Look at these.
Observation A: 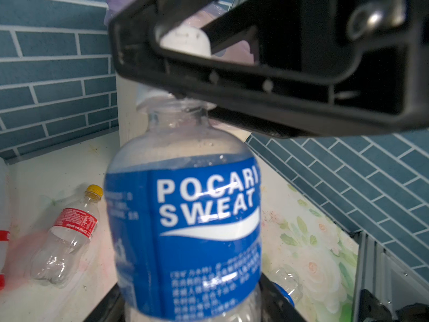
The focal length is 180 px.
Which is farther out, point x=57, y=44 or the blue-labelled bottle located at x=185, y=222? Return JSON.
{"estimate": "point x=57, y=44"}

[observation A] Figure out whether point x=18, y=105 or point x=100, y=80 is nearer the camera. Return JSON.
{"estimate": "point x=18, y=105"}

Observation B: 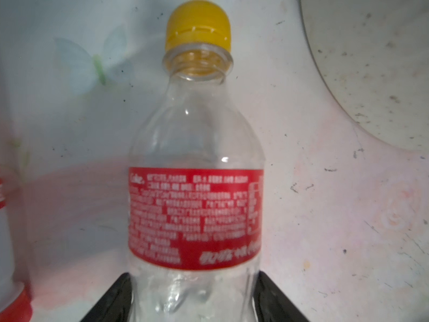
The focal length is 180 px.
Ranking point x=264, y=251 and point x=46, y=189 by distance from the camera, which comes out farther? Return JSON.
{"estimate": "point x=264, y=251"}

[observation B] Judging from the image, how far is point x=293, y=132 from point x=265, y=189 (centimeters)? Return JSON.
{"estimate_cm": 4.2}

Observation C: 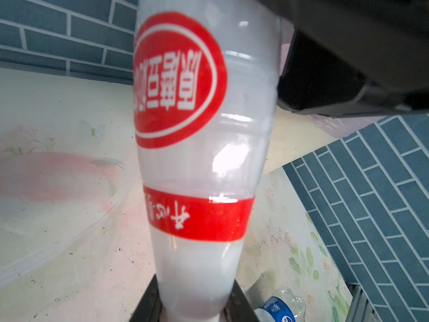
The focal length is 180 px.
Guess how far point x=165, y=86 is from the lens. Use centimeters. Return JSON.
{"estimate_cm": 5.2}

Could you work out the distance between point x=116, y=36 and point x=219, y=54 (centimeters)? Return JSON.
{"estimate_cm": 39.3}

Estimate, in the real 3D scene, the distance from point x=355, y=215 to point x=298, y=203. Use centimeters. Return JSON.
{"estimate_cm": 16.4}

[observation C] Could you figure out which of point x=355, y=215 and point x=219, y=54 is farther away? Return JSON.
{"estimate": "point x=355, y=215"}

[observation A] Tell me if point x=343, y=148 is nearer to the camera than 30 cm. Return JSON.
{"estimate": false}

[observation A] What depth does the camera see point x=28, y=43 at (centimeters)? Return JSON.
{"estimate_cm": 26.3}

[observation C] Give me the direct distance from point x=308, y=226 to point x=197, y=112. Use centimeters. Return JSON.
{"estimate_cm": 67.3}

